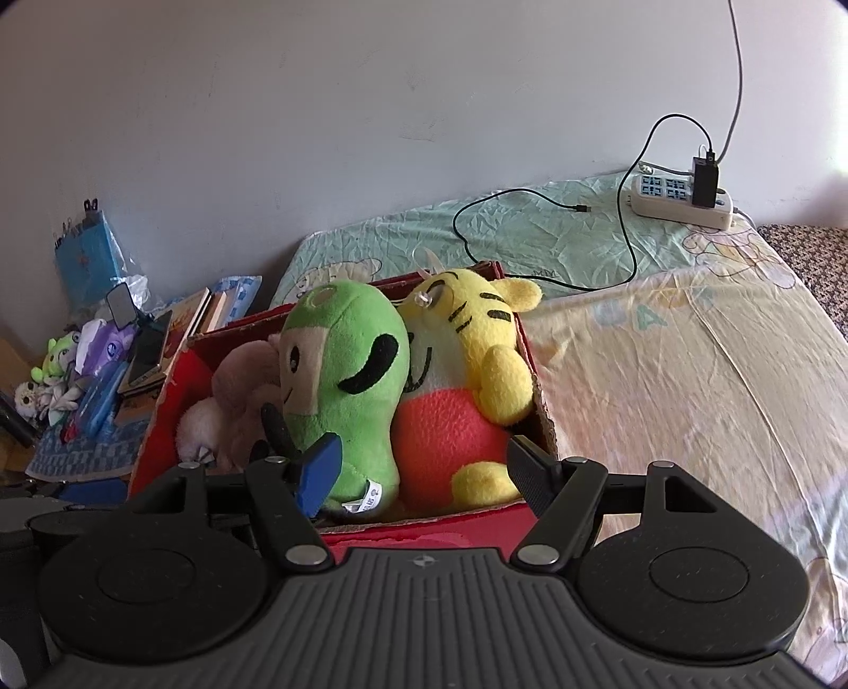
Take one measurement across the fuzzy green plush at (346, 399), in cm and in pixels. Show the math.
Real size ≈ 6.3 cm
Edges: (283, 399), (399, 399)
Size in pixels = 399 - 283 = 116 px
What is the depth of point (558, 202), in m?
0.587
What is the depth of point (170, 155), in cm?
57.4
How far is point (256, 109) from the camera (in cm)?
54.0
